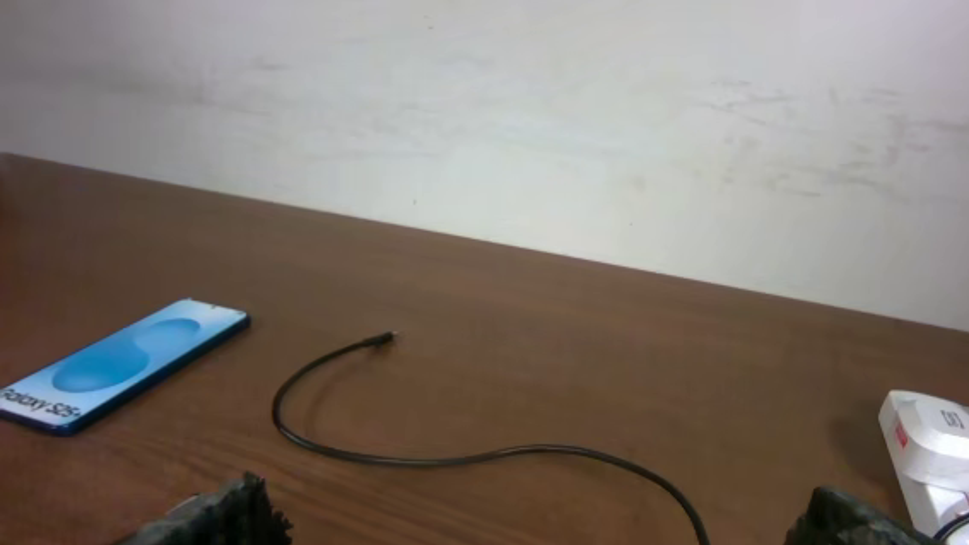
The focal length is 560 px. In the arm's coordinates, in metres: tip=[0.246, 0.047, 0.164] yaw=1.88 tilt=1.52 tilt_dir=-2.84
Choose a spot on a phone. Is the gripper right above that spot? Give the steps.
Phone: at (65, 395)
Spot straight below the gripper: below the image
Error right in the image ≈ -0.305 m
Error up in the image ≈ 0.224 m
Image right, in the arm's axes = (cos(yaw), sin(yaw)) = (cos(1.88), sin(1.88)) = (-0.304, 0.953)
Image up, in the arm's axes = (-sin(yaw), cos(yaw)) = (-0.953, -0.304)
Move = error right × image right + error up × image up = -0.305 × (-0.304, 0.953) + 0.224 × (-0.953, -0.304) = (-0.121, -0.359) m
Target = tip + move = (0.246, 0.047) + (-0.121, -0.359) = (0.125, -0.312) m
Length of the move = √((-0.121)² + (-0.359)²) = 0.379 m
Lined up (within 0.02 m)? 0.379 ≥ 0.02, so no
